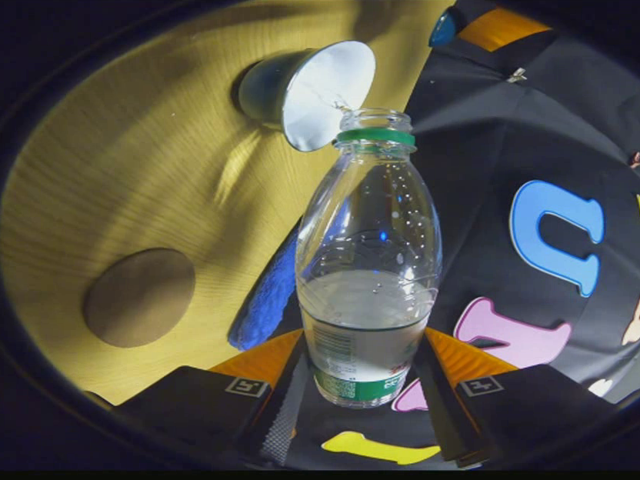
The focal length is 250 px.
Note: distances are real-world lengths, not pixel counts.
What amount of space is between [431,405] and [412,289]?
0.06 m

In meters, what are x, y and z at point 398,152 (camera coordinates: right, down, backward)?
(0.031, -0.042, -0.093)

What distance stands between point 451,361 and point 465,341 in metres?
0.42

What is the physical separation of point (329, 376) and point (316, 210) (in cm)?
9.9

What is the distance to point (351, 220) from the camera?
92mm

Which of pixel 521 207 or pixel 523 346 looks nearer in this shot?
pixel 523 346

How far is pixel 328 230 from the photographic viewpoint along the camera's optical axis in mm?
96

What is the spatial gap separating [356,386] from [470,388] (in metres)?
0.07

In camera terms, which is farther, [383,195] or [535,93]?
[535,93]

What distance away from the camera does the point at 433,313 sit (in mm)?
442

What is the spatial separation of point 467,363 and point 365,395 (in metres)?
0.06

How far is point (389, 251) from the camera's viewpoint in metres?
0.09

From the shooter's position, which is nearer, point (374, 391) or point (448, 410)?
point (448, 410)

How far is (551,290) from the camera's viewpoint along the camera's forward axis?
0.36 m

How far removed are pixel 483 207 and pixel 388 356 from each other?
0.53 metres

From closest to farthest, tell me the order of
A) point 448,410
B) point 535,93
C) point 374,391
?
point 448,410
point 374,391
point 535,93

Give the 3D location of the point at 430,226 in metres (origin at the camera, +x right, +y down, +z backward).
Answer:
(0.045, -0.006, -0.092)

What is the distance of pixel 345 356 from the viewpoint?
10.3 cm

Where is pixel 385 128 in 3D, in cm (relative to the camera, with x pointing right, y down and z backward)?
(2.5, -5.3, -9.0)

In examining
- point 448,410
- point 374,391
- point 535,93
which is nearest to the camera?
point 448,410

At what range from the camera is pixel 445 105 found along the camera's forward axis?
454 millimetres

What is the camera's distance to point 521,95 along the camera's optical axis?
13.47 inches

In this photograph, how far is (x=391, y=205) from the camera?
0.09 meters
